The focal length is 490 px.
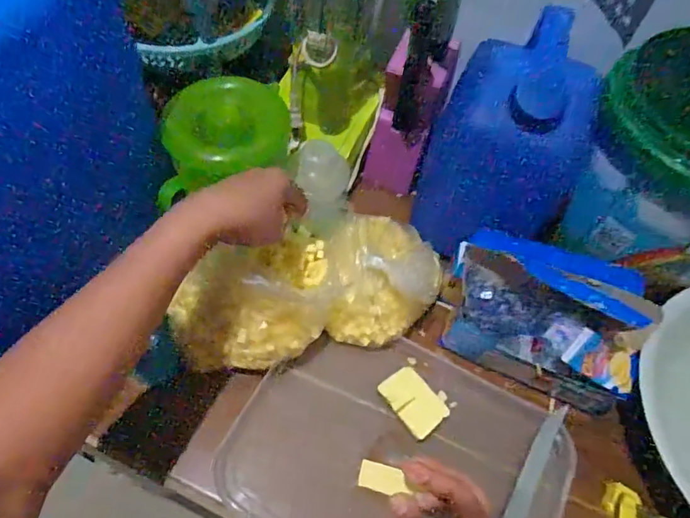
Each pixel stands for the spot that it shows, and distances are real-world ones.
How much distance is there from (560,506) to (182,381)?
390 mm

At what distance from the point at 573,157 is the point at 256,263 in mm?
360

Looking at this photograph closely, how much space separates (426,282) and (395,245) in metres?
0.06

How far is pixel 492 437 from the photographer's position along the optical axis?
506 millimetres

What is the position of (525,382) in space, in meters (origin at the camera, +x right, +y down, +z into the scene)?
(0.190, 0.131, 0.535)

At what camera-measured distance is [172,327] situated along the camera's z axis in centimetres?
48.9

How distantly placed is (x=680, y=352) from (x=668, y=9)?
530 millimetres

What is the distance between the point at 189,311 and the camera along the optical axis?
1.632ft

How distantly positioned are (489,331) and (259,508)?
0.30m

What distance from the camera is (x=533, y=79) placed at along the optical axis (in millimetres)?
557

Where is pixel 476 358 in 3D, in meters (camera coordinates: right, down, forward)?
(0.142, 0.108, 0.546)

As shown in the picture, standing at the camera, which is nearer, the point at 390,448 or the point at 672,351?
the point at 390,448

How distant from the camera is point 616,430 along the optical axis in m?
0.52

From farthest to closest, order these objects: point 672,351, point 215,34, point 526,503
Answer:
point 672,351
point 215,34
point 526,503

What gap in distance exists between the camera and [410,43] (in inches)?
21.44

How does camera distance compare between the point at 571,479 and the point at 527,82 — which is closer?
the point at 571,479

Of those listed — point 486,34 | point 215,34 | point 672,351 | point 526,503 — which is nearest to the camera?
point 526,503

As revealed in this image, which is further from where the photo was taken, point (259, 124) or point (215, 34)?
point (215, 34)

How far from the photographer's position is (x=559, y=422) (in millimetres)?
518

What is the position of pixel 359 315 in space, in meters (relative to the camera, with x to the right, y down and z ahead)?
(0.014, 0.062, 0.539)

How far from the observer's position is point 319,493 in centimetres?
47.8

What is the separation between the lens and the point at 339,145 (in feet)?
2.10

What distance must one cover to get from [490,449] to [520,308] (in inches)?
5.74
